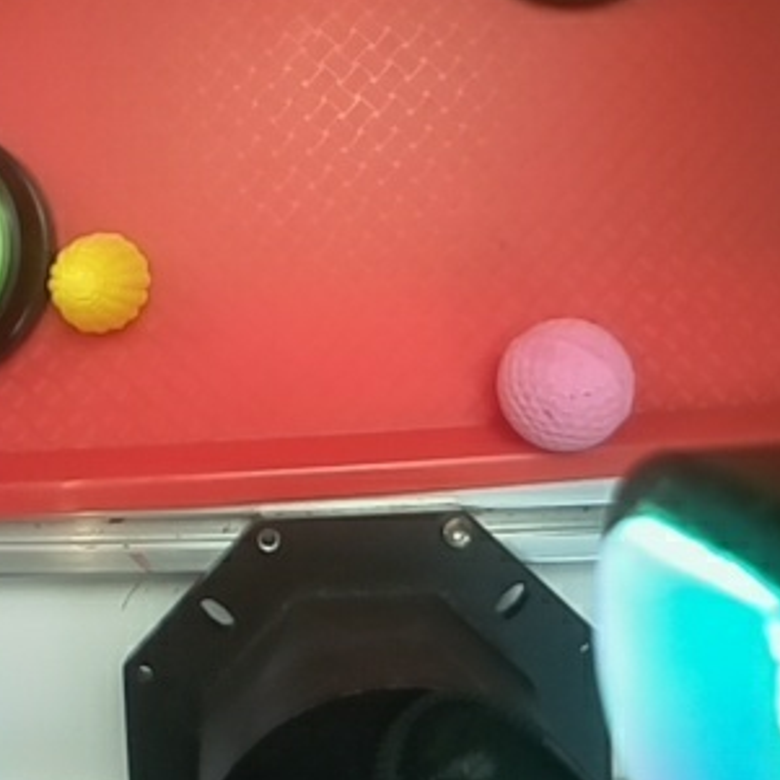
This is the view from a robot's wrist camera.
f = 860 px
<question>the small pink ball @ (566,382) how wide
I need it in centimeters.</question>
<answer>around 4.3 cm</answer>
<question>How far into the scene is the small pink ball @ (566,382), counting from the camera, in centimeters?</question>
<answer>around 26.2 cm</answer>
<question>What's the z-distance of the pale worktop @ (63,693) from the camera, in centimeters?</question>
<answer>around 28.8 cm</answer>
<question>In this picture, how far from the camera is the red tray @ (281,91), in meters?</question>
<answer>around 0.294 m</answer>
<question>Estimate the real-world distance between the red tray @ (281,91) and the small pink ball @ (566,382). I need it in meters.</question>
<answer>around 0.134 m</answer>
